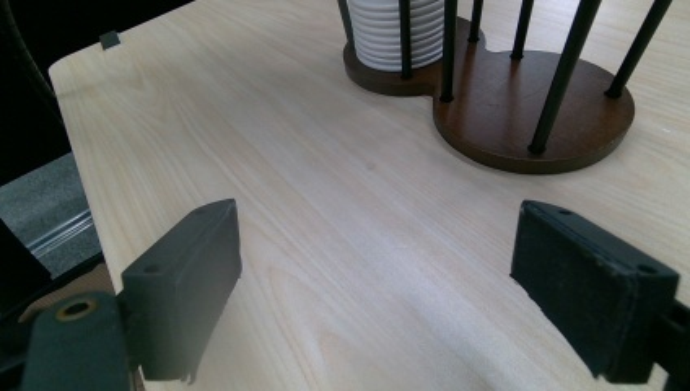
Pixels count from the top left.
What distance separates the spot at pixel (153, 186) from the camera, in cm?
23.3 centimetres
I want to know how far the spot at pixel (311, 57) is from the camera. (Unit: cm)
30.7 centimetres
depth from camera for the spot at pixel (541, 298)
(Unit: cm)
8.8 centimetres
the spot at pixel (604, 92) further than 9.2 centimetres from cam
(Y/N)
Y
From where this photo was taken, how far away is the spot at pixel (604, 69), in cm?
23.1 centimetres
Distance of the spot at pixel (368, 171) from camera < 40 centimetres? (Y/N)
Y
